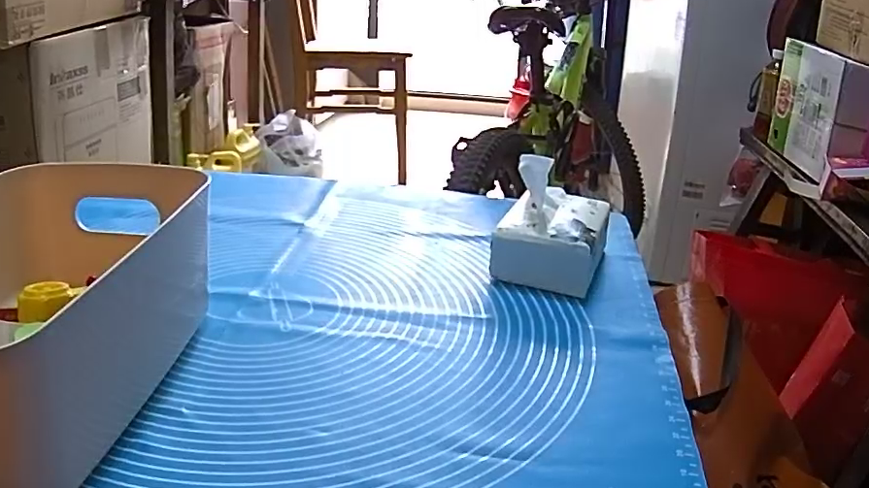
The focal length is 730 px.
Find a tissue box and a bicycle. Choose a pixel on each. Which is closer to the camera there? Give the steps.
Tissue box: pixel (524, 253), depth ≈ 62.5 cm
Bicycle: pixel (567, 122), depth ≈ 123.8 cm
Depths: 62.5 < 123.8
Answer: tissue box
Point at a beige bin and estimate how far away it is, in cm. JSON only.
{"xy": [1, 429], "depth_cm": 31.7}
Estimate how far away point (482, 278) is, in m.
0.65
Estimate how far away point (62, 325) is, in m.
0.33
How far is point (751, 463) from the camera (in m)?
0.76
